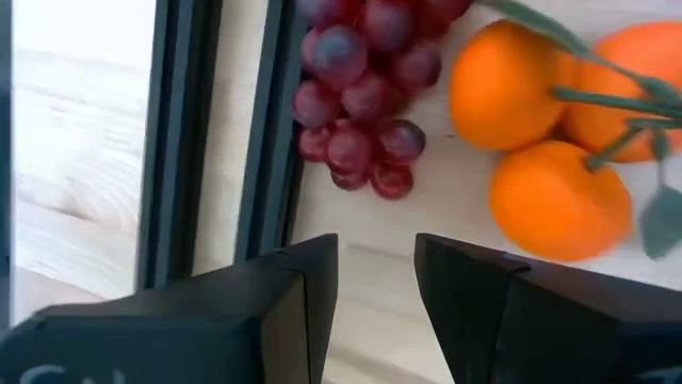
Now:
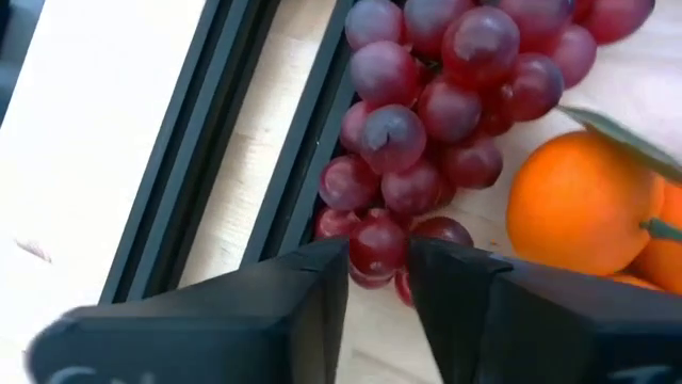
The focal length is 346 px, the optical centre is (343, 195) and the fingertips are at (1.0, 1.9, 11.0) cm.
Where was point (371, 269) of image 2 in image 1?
[347, 173]
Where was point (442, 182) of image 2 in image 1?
[393, 87]
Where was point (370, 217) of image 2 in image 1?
[337, 127]
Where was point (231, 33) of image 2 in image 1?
[189, 2]
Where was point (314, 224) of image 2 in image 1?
[296, 146]
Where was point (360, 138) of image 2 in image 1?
[314, 60]
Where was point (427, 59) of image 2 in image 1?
out of view
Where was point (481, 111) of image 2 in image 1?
[412, 18]
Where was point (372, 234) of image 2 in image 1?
[342, 142]
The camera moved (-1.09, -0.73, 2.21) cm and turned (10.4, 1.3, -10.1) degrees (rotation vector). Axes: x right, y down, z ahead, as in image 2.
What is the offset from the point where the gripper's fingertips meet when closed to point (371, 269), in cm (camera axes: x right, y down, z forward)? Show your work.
Match in image 1: (347, 173)
Lens distortion: small
With the camera's turn undone = (347, 173) rotated by (-10.4, -1.3, 10.1) degrees = (337, 236)
Shift in x = 337 − 371 = -34 px
Pixels from centre = 337 − 343 = -6 px
Depth = (focal length × move right − pixels from centre × move ahead) ÷ shift = (346 × (-1.09) − (-6) × 2.21) ÷ (-34) = (-377.14 − (-13.26)) ÷ (-34) = -363.88 ÷ (-34) = 10.7 cm
Right of the camera = (x − centre x) × depth ÷ focal length = (371 − 343) × 10.7 ÷ 346 = 0.9 cm
Down from the camera = (y − centre y) × depth ÷ focal length = (269 − 195) × 10.7 ÷ 346 = 2.3 cm
From the fingertips = (right, down, depth) − fingertips = (0.9, 2.3, 10.7) − (1.0, 1.9, 11.0) = (-0.1, 0.4, -0.3) cm
Would the fingertips close on that exact spot? yes
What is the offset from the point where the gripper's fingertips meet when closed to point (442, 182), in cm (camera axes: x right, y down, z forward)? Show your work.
Match in image 1: (393, 87)
Lens distortion: small
With the camera's turn undone = (393, 87) rotated by (-10.4, -1.3, 10.1) degrees = (395, 162)
Shift in x = 395 − 442 = -47 px
Pixels from centre = 395 − 343 = 52 px
Depth = (focal length × move right − pixels from centre × move ahead) ÷ shift = (346 × (-1.09) − 52 × 2.21) ÷ (-47) = (-377.14 − 114.92) ÷ (-47) = -492.06 ÷ (-47) = 10.5 cm
Right of the camera = (x − centre x) × depth ÷ focal length = (442 − 343) × 10.5 ÷ 346 = 3.0 cm
Down from the camera = (y − centre y) × depth ÷ focal length = (182 − 195) × 10.5 ÷ 346 = -0.4 cm
From the fingertips = (right, down, depth) − fingertips = (3.0, -0.4, 10.5) − (1.0, 1.9, 11.0) = (2.0, -2.3, -0.5) cm
Would the fingertips close on that exact spot? no
